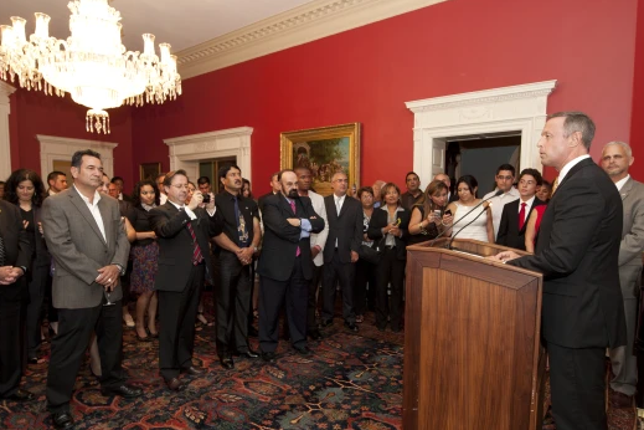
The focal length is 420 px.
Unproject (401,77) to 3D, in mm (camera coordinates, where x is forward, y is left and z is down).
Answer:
(6128, -1123, -1936)

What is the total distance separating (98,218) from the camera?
2.92 metres

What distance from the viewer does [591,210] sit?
1888 mm

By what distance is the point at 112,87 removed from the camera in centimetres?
461

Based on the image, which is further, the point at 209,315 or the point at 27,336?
the point at 209,315

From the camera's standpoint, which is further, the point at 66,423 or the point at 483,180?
the point at 483,180

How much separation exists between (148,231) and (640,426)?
4.53 meters

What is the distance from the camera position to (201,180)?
611 cm

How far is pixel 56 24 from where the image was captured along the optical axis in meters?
7.65

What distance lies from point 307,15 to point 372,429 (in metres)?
6.31

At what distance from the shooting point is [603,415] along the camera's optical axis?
6.23ft

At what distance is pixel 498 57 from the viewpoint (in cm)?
530

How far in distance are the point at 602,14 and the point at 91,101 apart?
5.65m

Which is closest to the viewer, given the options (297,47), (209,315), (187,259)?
(187,259)

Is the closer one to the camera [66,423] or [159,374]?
[66,423]

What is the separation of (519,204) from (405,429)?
286cm

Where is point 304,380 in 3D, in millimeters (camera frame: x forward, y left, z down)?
(3454, 146, 1379)

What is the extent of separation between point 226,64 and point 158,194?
421 cm

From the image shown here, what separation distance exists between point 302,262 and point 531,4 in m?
4.03

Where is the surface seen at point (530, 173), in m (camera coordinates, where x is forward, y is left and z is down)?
(4.29, -2.08, -0.41)

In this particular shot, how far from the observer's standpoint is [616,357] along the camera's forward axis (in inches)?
136

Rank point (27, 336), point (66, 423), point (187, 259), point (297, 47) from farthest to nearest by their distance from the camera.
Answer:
point (297, 47)
point (27, 336)
point (187, 259)
point (66, 423)

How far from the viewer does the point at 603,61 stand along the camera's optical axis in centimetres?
463
